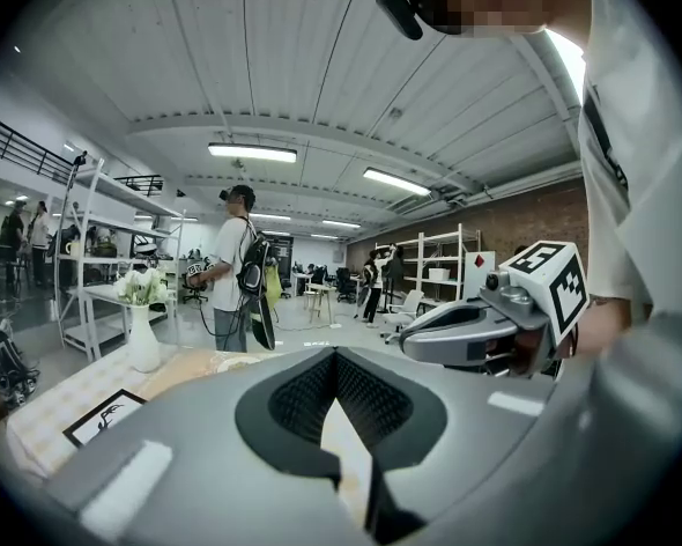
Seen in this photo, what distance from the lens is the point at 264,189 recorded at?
3383 millimetres

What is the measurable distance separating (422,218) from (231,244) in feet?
15.316

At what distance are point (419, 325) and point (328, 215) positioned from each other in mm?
5252

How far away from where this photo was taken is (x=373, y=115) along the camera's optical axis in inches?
62.57

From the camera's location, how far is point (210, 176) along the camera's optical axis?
2.889 metres

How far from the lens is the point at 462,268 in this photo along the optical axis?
277.2 cm

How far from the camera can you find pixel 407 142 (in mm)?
2036

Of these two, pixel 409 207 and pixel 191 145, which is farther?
pixel 409 207

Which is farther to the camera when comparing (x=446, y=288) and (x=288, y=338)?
(x=446, y=288)

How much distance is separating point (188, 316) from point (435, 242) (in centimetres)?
545.9

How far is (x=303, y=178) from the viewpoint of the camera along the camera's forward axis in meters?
3.282

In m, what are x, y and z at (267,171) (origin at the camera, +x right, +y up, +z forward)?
(-1.445, 1.995, 2.939)

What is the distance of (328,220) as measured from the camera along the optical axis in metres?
5.022

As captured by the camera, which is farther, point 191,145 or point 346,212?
point 346,212

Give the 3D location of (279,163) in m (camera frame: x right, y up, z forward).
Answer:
(-1.111, 1.973, 2.685)

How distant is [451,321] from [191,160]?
4.095 m

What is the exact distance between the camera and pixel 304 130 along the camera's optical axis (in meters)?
1.721

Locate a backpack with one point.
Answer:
(253, 273)
